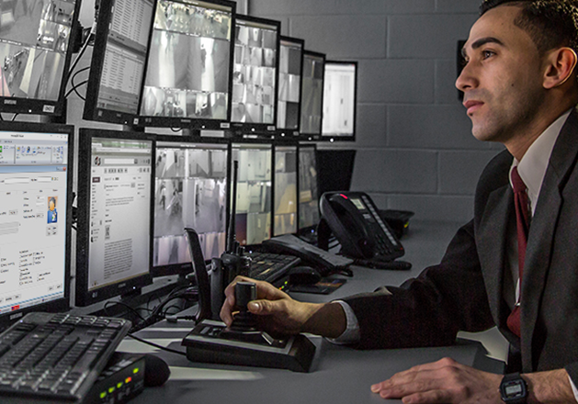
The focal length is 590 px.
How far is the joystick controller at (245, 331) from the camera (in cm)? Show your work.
Opposite edges: (181, 343), (314, 344)
Real size parallel to the image plane ≈ 23.3 cm
Size in pixels = √((314 - 181)² + (344 - 343)²) = 133 px
Depth = focal length · real size / size in pixels = 590 · 23.3 / 133 = 103.4 cm
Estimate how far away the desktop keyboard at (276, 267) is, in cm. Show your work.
Opposite edges: (248, 255), (300, 261)
Real size parallel to the image plane ≈ 14.4 cm
Size in pixels = √((300 - 248)² + (261 - 255)²) = 52 px
Depth = focal length · real size / size in pixels = 590 · 14.4 / 52 = 163.4 cm
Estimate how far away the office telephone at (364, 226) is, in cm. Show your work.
Opposite edges: (318, 245), (402, 245)
Real size parallel to the image plane ≈ 31.2 cm
Size in pixels = 402 - 318 = 84 px
Depth = focal length · real size / size in pixels = 590 · 31.2 / 84 = 219.1 cm
